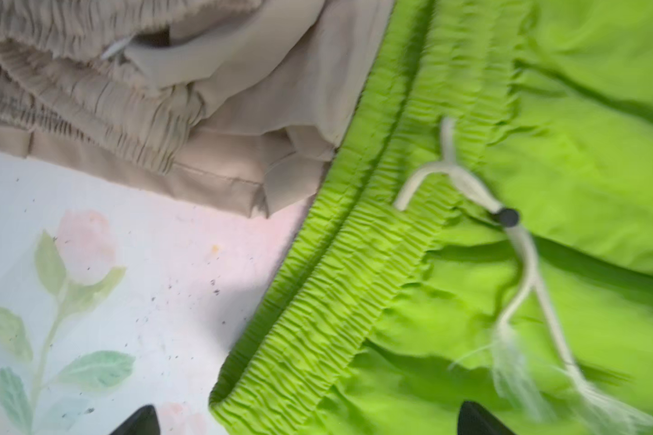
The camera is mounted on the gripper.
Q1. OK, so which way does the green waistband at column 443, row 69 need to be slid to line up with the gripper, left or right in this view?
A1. left

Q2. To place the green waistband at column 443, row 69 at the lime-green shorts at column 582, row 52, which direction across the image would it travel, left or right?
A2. right

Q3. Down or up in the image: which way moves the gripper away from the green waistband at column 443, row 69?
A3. down

